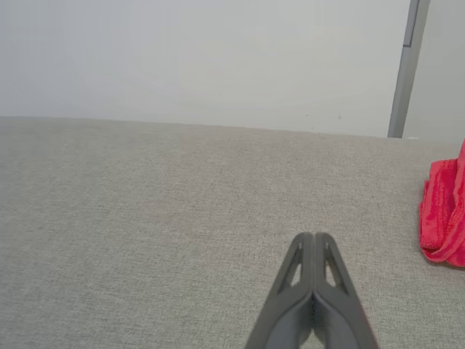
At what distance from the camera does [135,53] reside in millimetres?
694

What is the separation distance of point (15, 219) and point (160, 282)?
0.152 meters

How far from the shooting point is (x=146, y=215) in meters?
0.303

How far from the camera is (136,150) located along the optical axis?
416 millimetres

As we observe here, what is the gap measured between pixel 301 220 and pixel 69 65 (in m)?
0.644

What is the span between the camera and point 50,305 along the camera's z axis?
0.242 metres

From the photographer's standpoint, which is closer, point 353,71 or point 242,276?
point 242,276

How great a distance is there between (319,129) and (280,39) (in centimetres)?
19.0

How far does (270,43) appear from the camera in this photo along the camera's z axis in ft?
2.021

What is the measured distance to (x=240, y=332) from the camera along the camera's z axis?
0.209m

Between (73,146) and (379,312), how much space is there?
383 millimetres

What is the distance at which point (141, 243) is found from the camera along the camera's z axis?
0.908 ft

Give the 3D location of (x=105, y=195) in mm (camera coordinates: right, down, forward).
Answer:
(-112, 19, 335)

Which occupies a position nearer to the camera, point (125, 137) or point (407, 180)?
point (407, 180)

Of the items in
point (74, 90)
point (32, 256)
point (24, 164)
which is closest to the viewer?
point (32, 256)

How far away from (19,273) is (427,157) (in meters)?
0.402

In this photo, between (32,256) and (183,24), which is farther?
(183,24)

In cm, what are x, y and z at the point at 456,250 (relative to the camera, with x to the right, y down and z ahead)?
(16.3, 5.6, 21.8)

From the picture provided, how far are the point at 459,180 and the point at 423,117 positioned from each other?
1.412 ft

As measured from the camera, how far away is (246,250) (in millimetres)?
260

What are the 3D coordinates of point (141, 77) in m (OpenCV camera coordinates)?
(-0.172, -0.189, 0.717)

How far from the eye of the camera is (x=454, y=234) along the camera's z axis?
22.4cm

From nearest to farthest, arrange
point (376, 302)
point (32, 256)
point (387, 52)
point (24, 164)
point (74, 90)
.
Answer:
point (376, 302) < point (32, 256) < point (24, 164) < point (387, 52) < point (74, 90)
